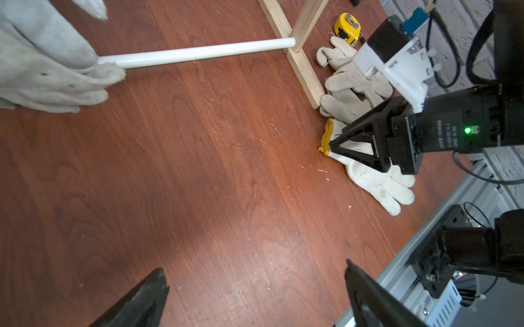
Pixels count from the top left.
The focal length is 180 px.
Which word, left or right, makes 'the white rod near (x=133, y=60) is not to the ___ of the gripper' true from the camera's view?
right
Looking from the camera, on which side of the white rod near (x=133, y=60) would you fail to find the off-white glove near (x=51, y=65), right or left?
right
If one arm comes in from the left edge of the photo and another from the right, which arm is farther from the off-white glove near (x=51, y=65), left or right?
right
